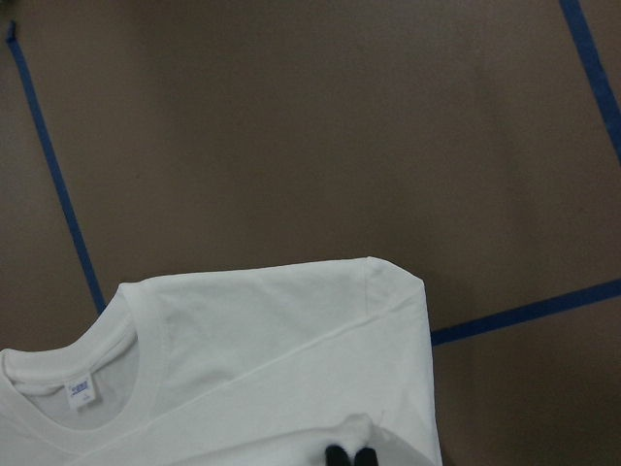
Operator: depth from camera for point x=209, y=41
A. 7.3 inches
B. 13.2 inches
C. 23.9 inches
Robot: B. 13.2 inches
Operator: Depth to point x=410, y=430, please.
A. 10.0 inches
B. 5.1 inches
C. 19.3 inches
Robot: A. 10.0 inches
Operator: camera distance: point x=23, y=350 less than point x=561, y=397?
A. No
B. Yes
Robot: A. No
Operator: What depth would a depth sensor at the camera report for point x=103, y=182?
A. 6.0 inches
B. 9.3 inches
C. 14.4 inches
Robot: C. 14.4 inches
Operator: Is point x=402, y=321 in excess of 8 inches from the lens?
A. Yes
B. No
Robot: A. Yes
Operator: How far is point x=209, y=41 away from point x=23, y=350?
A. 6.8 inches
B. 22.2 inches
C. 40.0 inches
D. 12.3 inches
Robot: D. 12.3 inches
